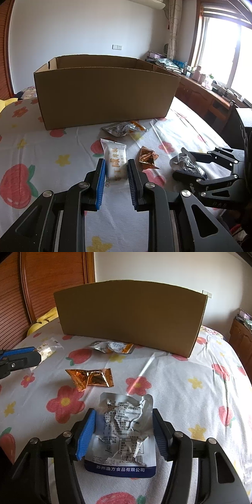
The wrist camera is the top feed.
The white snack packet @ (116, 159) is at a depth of 116 mm.
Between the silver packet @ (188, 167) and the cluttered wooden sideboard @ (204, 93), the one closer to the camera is the silver packet.
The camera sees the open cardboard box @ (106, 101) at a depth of 202 mm.
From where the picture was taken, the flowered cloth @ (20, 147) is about 145 mm away.
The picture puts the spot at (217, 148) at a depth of 176 mm.
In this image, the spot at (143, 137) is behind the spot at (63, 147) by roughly 55 mm.
